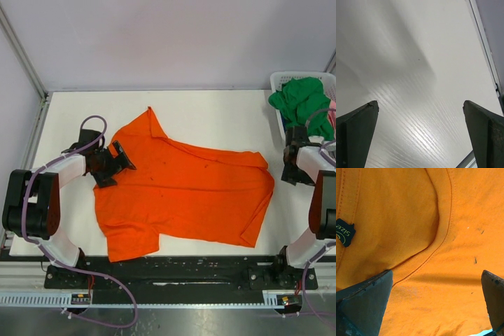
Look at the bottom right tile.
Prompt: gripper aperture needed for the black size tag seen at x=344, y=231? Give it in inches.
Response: 0.5

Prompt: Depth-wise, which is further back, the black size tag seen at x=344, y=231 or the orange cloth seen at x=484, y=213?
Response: orange cloth

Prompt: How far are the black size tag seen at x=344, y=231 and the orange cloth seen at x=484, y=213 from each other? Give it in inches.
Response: 5.7

